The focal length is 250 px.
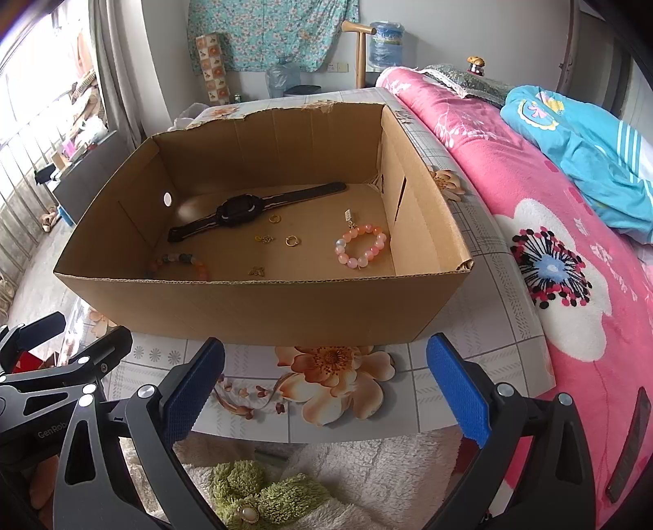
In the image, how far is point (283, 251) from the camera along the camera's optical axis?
0.852 feet

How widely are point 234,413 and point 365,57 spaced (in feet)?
3.870

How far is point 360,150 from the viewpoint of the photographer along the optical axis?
279mm

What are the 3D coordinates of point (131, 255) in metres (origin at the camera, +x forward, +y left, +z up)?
(0.230, 0.224, 0.018)

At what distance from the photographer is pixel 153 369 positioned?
18.9cm

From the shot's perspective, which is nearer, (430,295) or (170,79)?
(430,295)

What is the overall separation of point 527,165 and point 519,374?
0.385 m

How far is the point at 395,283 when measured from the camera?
109 mm

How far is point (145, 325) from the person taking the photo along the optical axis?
0.183 meters

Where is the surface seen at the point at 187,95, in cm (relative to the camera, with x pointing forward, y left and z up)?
(142.0, 108.1, 139.4)

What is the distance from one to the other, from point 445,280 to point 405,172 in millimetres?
115

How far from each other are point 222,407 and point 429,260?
195mm

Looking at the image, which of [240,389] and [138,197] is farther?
[138,197]

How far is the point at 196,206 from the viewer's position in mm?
314

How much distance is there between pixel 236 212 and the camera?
27.8 centimetres

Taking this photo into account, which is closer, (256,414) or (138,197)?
(256,414)

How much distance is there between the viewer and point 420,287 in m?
0.113

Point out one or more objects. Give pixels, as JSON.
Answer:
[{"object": "pink bed blanket", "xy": [550, 253]}, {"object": "pink bead bracelet", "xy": [361, 246]}]
